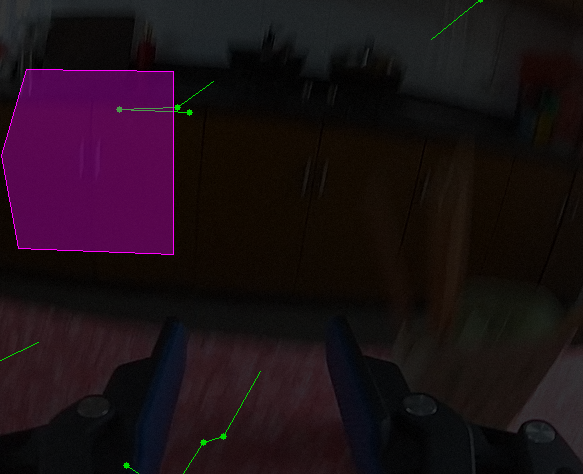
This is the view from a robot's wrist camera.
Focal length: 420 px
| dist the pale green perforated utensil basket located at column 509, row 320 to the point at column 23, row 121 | 1.45 m. |
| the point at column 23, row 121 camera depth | 1.15 m. |
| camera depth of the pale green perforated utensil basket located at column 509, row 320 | 0.30 m. |
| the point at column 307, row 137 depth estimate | 1.31 m. |
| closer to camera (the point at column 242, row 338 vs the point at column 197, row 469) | The point at column 197, row 469. |
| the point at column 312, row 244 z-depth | 1.48 m. |
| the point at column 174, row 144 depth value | 1.26 m. |
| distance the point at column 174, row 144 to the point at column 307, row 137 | 0.43 m. |
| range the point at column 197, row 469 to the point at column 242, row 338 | 1.12 m. |
